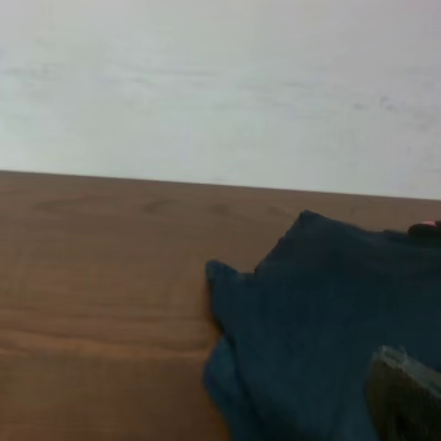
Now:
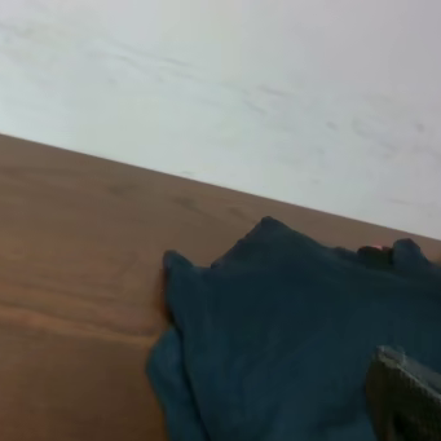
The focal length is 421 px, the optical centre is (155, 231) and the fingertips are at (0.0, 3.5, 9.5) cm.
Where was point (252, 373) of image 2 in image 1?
[309, 374]
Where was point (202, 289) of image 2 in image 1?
[246, 295]
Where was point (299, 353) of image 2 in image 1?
[356, 348]
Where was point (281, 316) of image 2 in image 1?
[332, 311]
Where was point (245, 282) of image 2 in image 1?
[291, 282]
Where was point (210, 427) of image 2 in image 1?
[274, 435]
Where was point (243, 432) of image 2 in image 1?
[309, 437]
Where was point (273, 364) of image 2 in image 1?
[330, 362]
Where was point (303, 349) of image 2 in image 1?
[359, 344]
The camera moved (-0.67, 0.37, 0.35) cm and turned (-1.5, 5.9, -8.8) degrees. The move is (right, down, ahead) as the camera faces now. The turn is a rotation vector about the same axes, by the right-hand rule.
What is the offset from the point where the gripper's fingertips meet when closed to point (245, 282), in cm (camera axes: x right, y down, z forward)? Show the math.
In image 1: (291, 282)
Lens distortion: small, but the parallax is too slight for a reliable depth
Estimated depth ≈ 33.8 cm
Right of the camera = (x - centre x) * depth / focal length = (245 - 155) * 33.8 / 421 = 7.2 cm
Down from the camera = (y - centre y) * depth / focal length = (282 - 231) * 33.8 / 421 = 4.1 cm
From the fingertips = (right, down, depth) - fingertips = (7.2, 4.1, 33.8) - (0.0, 3.5, 9.5) = (7.2, 0.6, 24.3) cm
Between the fingers? no
